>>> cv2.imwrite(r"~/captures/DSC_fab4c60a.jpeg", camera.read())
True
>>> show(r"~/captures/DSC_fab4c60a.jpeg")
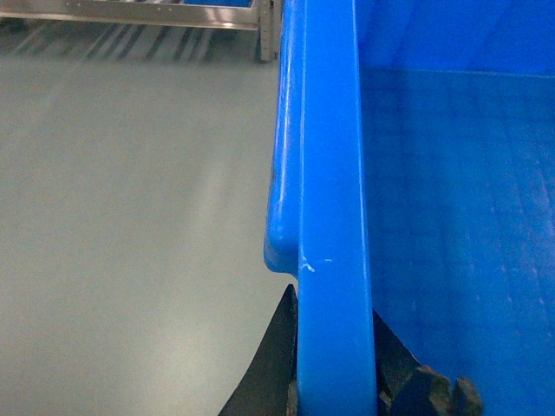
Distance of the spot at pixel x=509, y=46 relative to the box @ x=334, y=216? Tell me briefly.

0.278 metres

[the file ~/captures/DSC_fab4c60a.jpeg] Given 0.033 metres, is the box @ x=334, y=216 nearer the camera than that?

No

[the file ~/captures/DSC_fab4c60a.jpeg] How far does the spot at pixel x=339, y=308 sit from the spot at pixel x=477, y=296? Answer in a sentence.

That's roughly 0.199 metres.

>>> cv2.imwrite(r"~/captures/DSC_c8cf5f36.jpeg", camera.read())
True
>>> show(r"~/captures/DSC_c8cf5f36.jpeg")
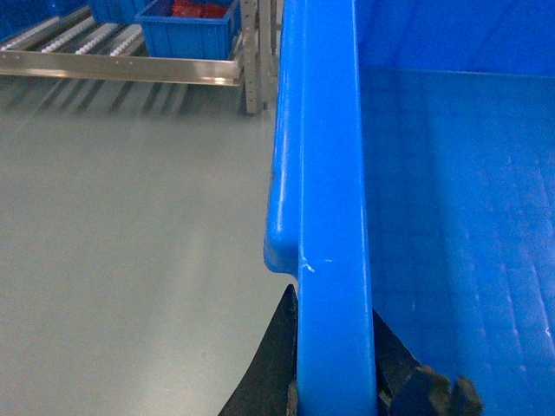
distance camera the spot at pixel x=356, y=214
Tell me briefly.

0.075 metres, roughly.

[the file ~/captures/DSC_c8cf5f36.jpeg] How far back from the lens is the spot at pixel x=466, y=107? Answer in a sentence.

I'd estimate 0.285 metres.

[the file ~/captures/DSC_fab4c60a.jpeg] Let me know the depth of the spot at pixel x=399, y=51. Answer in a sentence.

I'd say 0.269 metres.

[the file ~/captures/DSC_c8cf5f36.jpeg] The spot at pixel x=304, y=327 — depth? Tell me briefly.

Close to 0.069 metres.

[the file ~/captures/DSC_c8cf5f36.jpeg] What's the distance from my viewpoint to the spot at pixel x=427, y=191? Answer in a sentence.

The spot at pixel x=427, y=191 sits about 0.257 metres away.

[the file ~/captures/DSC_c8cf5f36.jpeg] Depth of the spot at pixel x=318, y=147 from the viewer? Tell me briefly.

About 0.081 metres.

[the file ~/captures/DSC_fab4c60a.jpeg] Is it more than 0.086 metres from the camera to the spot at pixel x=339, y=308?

No

